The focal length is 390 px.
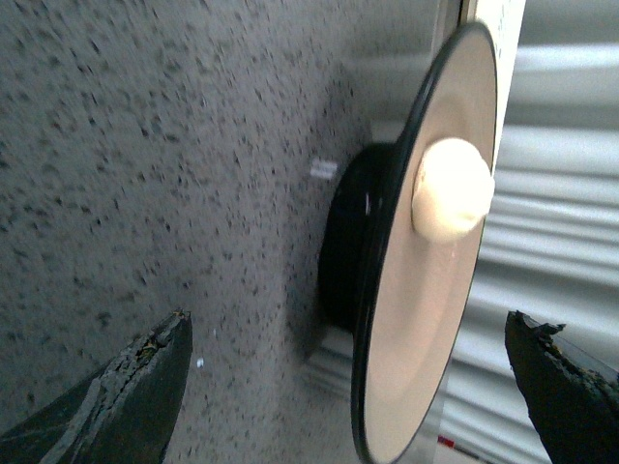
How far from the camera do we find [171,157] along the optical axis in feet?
0.341

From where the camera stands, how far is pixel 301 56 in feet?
0.475

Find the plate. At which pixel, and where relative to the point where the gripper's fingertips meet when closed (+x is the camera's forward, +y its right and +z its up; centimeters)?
(406, 320), offset (15.1, 5.5, -3.2)

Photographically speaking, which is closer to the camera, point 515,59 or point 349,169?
point 349,169

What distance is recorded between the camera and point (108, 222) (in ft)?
0.302

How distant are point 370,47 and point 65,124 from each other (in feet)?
0.511

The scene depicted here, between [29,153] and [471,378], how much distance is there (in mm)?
765

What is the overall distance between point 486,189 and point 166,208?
0.533 ft

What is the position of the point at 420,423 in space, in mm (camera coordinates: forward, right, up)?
(232, 67, -114)

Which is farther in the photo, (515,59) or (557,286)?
(557,286)

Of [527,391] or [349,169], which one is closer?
[527,391]

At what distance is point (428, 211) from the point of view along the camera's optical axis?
0.203 meters

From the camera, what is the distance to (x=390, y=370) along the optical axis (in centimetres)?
22.2

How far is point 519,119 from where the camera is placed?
1.966 feet

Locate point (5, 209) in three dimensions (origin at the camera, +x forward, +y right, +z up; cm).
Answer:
(7.4, -5.9, 0.5)

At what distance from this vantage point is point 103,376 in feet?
0.240

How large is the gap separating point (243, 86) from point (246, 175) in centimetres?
2.8

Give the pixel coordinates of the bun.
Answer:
[452,188]

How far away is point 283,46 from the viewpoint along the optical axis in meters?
0.135
